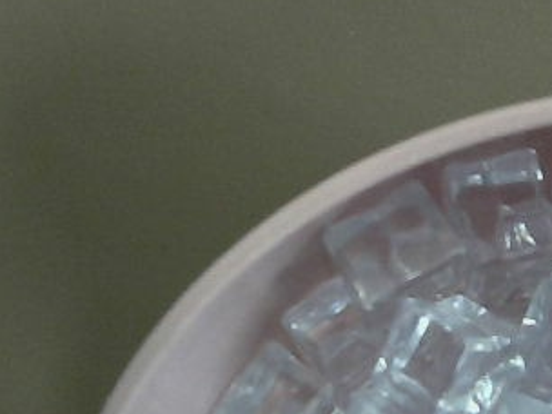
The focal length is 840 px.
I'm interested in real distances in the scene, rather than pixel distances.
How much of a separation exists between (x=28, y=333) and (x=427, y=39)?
0.469 ft

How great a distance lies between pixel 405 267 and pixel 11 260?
12.7cm

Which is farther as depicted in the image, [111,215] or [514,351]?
[111,215]

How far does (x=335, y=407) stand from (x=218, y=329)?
40 mm

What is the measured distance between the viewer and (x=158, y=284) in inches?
9.58

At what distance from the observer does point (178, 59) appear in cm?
22.5

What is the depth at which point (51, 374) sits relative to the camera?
259 mm

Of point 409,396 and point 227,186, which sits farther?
point 227,186

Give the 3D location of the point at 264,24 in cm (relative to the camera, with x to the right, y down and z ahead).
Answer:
(-0.3, -4.7, 21.7)

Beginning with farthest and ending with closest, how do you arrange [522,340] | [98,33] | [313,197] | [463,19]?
[98,33], [463,19], [522,340], [313,197]

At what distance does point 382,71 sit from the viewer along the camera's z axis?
21.3 cm

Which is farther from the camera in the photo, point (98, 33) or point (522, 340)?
point (98, 33)

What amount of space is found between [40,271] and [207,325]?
0.116 meters

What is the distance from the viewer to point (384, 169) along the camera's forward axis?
0.392 ft

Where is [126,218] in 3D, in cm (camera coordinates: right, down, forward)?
(-4.1, 0.3, 24.0)

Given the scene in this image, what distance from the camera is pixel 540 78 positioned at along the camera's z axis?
205 millimetres

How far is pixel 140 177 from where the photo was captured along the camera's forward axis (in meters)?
0.236

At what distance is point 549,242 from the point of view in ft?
0.556

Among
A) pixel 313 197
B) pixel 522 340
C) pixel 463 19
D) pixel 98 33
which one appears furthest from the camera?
pixel 98 33

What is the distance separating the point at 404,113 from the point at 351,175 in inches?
3.88

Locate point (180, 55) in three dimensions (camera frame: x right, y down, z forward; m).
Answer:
(-0.025, -0.040, 0.224)

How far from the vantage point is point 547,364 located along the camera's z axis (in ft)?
0.555

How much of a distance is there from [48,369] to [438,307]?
0.131m
